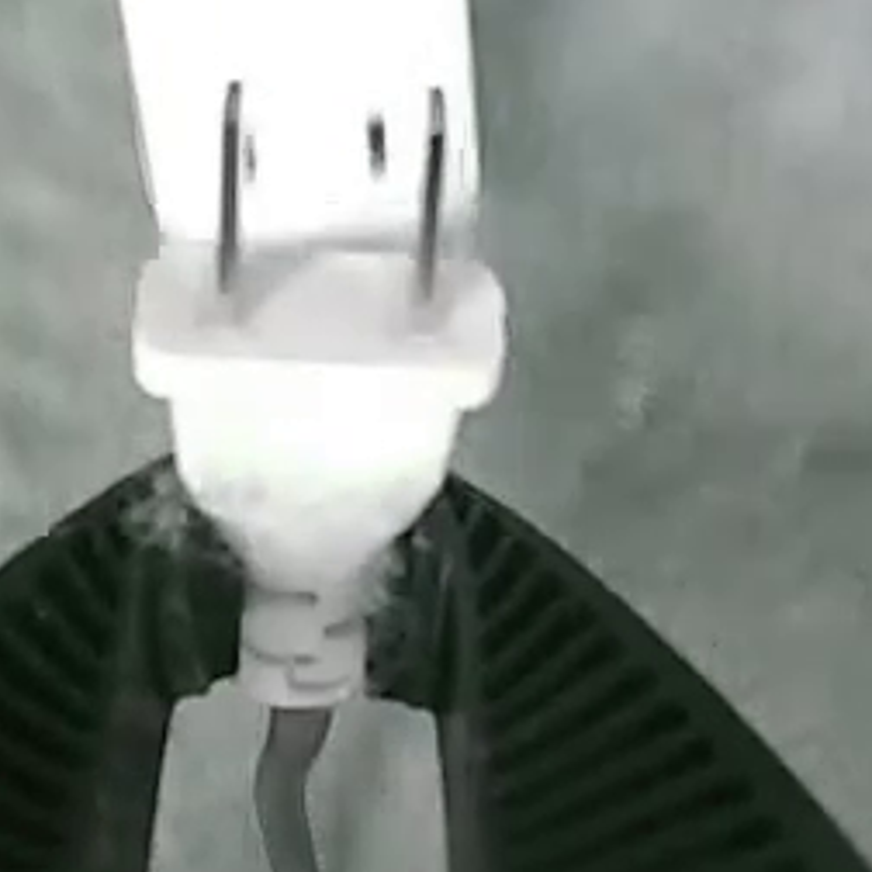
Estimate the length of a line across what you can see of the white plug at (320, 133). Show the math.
Real size ~ 3.0 cm
Endpoints: (142, 145), (474, 123)
Apparent size = sqrt((474 - 142)**2 + (145 - 123)**2) = 333 px
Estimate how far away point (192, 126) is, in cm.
13.8
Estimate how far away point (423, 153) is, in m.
0.140
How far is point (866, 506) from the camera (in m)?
0.177
